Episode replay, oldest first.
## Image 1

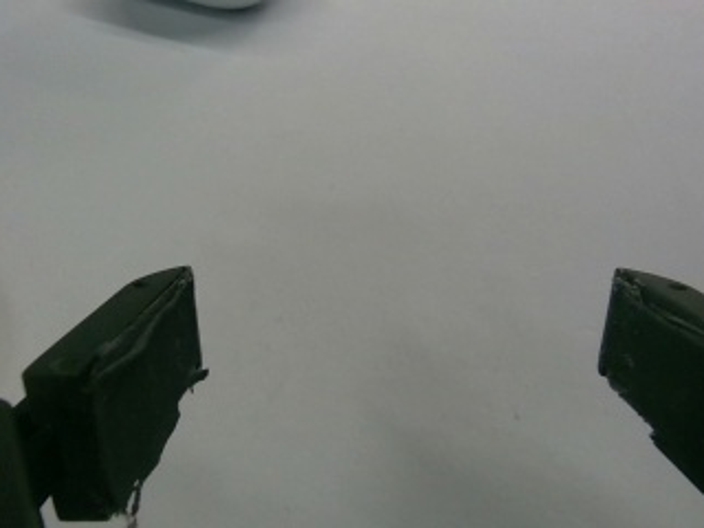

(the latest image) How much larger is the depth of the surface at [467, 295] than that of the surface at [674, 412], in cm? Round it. Around 10 centimeters deeper.
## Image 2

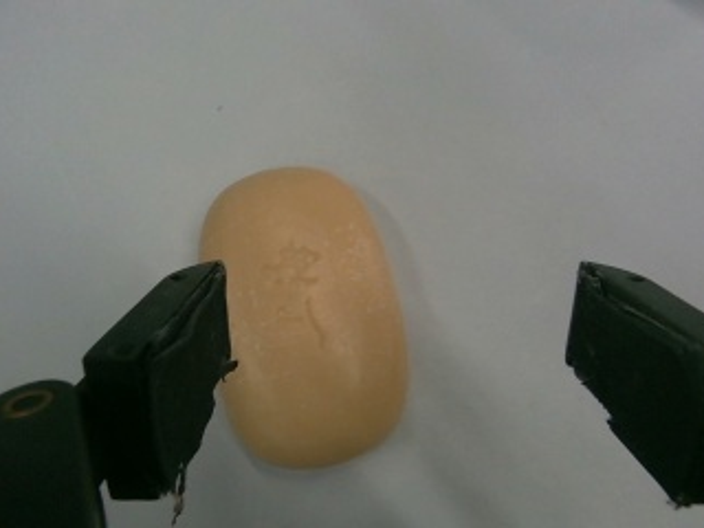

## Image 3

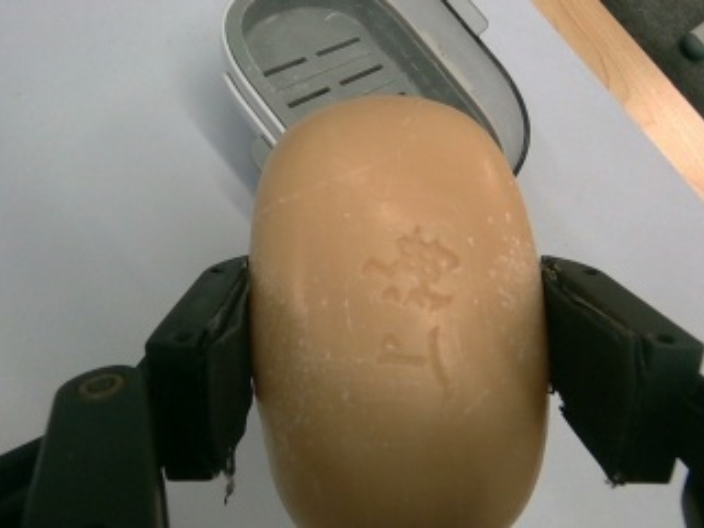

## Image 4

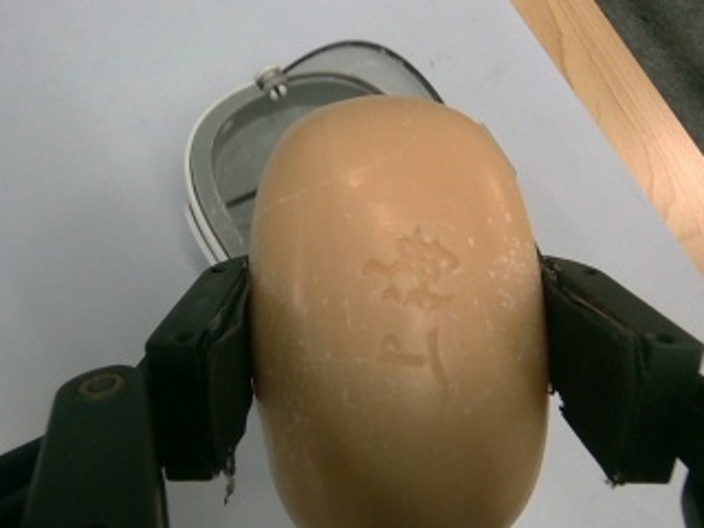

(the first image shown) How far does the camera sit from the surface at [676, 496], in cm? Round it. It's roughly 13 centimeters from the lens.
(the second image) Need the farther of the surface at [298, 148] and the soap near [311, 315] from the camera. the surface at [298, 148]
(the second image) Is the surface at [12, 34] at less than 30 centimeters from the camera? Yep.
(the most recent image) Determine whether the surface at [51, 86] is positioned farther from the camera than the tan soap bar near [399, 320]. Yep.
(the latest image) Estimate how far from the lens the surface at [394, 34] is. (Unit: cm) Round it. Its depth is about 22 centimeters.
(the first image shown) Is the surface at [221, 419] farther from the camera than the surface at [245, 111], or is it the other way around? That would be the surface at [245, 111].
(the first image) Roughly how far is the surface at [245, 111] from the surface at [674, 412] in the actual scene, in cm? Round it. 22 centimeters
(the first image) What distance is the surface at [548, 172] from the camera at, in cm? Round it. About 21 centimeters from the camera.
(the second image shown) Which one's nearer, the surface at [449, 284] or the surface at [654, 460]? The closer one is the surface at [654, 460].
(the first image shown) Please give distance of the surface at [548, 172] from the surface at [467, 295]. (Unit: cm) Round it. Looks like 8 centimeters.
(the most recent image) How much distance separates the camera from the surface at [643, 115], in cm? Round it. Depth: 25 centimeters.
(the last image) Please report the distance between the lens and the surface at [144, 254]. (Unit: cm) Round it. Depth: 19 centimeters.
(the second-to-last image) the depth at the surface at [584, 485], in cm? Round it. The surface at [584, 485] sits about 21 centimeters away.
